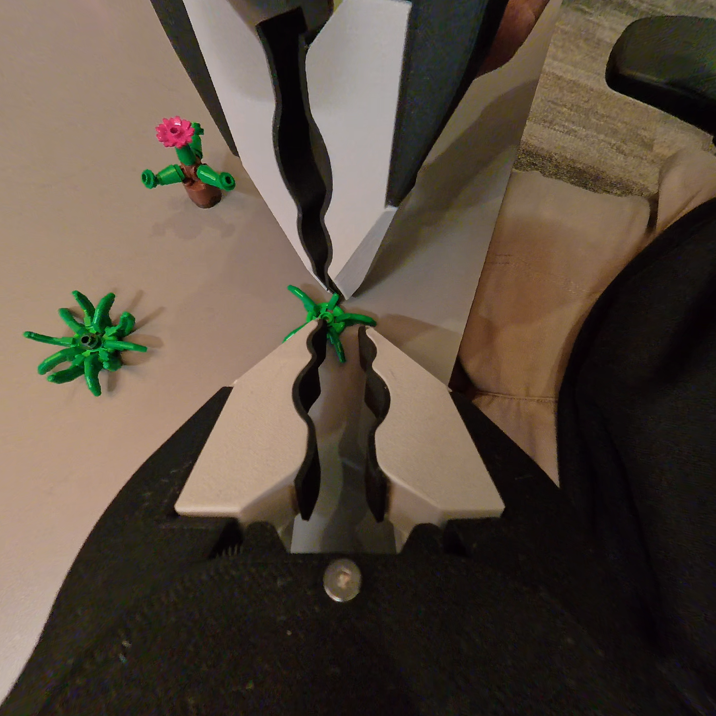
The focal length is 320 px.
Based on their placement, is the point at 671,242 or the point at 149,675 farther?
the point at 671,242

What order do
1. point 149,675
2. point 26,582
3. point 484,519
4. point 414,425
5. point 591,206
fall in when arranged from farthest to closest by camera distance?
point 591,206 > point 26,582 > point 414,425 > point 484,519 > point 149,675

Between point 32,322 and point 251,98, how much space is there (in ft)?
0.470

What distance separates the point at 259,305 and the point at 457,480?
0.123 m

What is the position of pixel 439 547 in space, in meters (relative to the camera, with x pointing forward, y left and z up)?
(0.058, -0.015, -0.034)

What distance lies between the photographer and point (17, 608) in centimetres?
11.7

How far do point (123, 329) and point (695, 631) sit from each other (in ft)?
0.803

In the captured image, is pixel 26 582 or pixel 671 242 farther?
pixel 671 242

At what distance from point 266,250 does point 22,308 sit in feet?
0.378

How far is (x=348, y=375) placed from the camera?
0.152m

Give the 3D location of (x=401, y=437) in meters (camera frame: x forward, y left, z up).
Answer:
(0.080, -0.011, -0.020)

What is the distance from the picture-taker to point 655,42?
25.7 centimetres

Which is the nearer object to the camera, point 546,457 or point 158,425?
point 158,425

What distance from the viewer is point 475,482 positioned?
70 millimetres

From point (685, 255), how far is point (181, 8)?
0.213m

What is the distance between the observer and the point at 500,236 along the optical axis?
22.6cm

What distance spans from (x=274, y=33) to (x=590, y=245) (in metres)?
0.236

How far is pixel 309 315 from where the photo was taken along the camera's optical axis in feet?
0.503

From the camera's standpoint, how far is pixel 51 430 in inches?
5.24

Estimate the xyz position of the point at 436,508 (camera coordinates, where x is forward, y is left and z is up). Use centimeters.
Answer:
(6.5, -1.6, -3.0)

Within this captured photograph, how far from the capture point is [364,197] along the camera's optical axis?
9.5 cm

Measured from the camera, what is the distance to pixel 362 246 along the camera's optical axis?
112mm

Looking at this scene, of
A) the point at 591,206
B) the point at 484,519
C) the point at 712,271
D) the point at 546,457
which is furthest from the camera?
the point at 591,206
